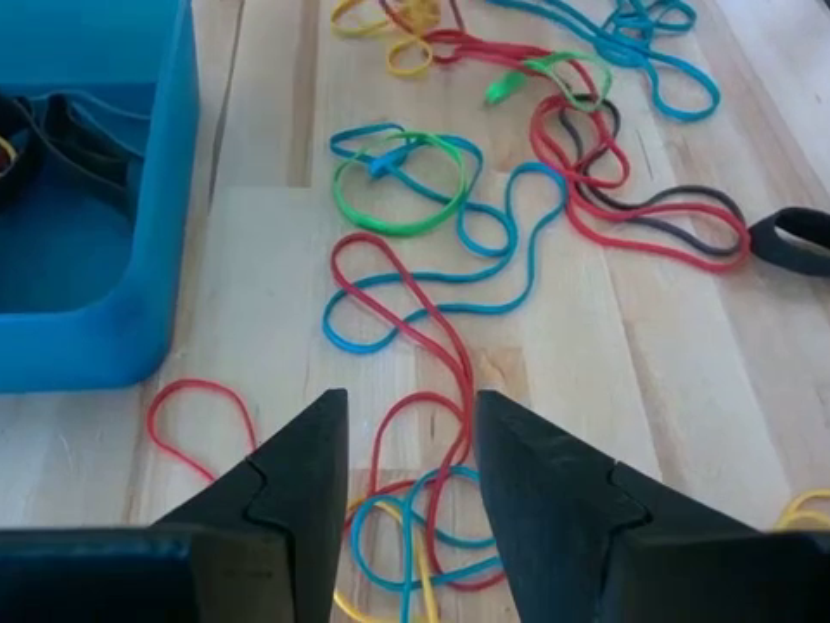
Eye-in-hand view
I need to line up with the teal-blue bin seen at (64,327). How far sideways? Roughly is fine.
Measured left/right from the fingertips, the teal-blue bin sits 9 cm left.
how far forward must the claw go to be level with the teal-blue bin
Roughly is fine.
The teal-blue bin lies ahead of the gripper tips, along the gripper axis, by 4 cm.
